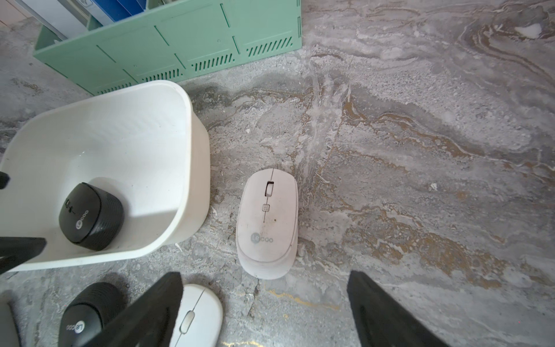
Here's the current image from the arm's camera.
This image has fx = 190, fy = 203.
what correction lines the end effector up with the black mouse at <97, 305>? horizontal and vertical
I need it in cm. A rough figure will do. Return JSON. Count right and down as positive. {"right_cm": -17, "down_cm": 11}
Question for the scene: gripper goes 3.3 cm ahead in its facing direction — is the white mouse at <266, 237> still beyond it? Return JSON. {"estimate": true}
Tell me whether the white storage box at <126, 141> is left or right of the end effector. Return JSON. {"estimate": "left"}
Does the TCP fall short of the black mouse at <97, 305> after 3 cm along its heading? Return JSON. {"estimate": true}
